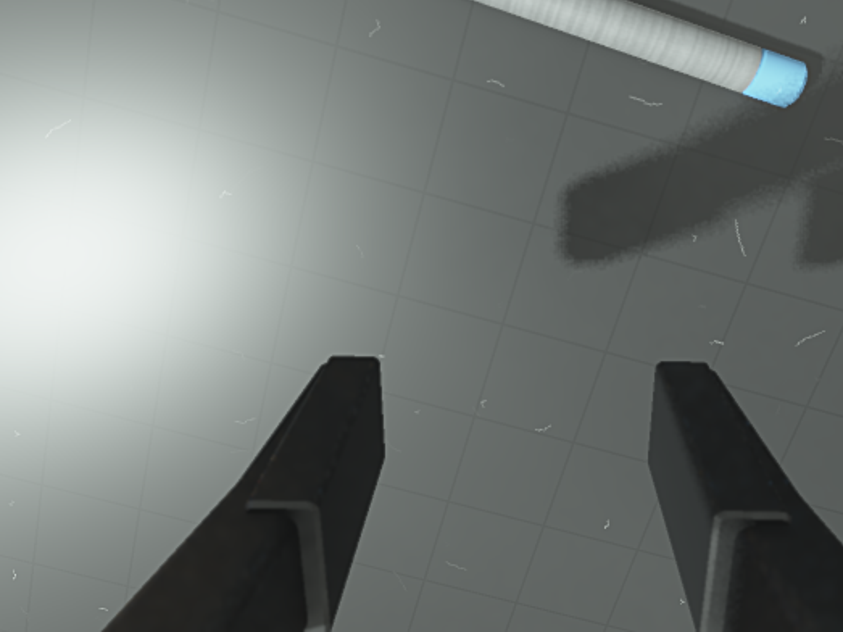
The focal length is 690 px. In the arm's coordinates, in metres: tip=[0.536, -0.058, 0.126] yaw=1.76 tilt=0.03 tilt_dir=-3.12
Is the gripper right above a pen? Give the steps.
Pen: pixel (576, 8)
Spot straight below the gripper: (516, 292)
Error right in the picture ~ 0.011 m
Error up in the picture ~ 0.064 m
Picture right, in the arm's axes = (cos(yaw), sin(yaw)) = (cos(1.76), sin(1.76)) = (-0.188, 0.982)
Picture up, in the arm's axes = (-sin(yaw), cos(yaw)) = (-0.982, -0.188)
Move = error right * picture right + error up * picture up = 0.011 * (-0.188, 0.982) + 0.064 * (-0.982, -0.188) = (-0.065, -0.001) m
Target = tip + move = (0.536, -0.058) + (-0.065, -0.001) = (0.471, -0.059) m
Distance to move = sqrt((-0.065)**2 + (-0.001)**2) = 0.065 m
Lined up (within 0.02 m)? 0.065 >= 0.02, so no
